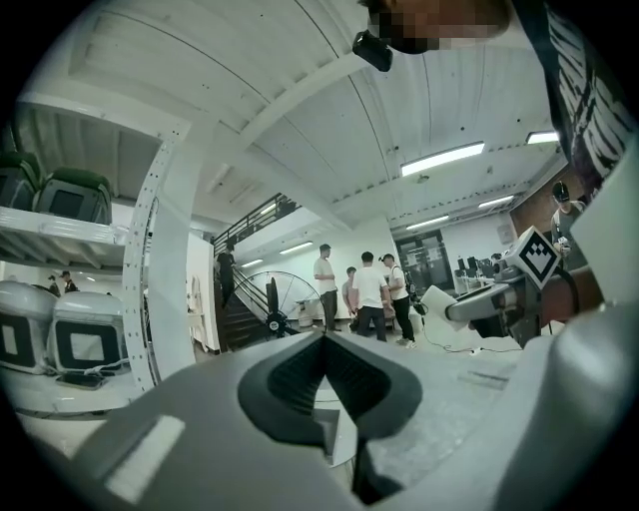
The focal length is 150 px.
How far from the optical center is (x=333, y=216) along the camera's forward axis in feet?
9.379

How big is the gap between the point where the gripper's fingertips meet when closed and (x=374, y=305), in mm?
2247

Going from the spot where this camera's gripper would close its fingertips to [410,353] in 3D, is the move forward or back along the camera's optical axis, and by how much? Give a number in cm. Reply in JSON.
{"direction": "back", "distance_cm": 4.7}

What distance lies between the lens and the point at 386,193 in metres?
2.399

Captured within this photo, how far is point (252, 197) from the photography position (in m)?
5.960

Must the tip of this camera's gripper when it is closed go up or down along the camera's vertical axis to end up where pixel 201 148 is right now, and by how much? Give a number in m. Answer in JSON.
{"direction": "up", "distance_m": 0.904}

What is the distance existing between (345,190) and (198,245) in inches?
125.32

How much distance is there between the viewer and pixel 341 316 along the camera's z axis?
339.1 centimetres

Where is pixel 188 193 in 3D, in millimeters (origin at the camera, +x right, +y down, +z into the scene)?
(-858, -413, 749)

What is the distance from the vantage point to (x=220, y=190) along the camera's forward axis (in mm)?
5257

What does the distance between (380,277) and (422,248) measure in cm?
346.4

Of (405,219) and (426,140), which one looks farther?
(405,219)

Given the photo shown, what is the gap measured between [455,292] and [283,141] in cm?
606.3

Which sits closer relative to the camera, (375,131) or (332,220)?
(375,131)

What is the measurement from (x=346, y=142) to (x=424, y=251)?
4.511 metres

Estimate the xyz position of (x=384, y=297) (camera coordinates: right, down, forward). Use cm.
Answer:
(101.9, 65.8, 224.1)

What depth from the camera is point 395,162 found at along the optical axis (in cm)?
188.8

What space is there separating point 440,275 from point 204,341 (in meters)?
6.505

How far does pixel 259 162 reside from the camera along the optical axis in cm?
141.6

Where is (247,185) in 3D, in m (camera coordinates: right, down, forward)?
(-2.963, -2.888, 5.402)

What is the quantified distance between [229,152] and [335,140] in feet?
3.821

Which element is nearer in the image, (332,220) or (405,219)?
(332,220)

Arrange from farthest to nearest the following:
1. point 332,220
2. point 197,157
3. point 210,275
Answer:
1. point 332,220
2. point 210,275
3. point 197,157

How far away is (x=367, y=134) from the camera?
1.428 meters

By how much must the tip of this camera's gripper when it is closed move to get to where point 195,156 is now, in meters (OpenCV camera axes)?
(-0.937, -0.799, 0.690)

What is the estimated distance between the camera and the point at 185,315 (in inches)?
25.00

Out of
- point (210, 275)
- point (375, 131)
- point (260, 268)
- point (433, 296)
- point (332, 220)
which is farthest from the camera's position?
point (260, 268)
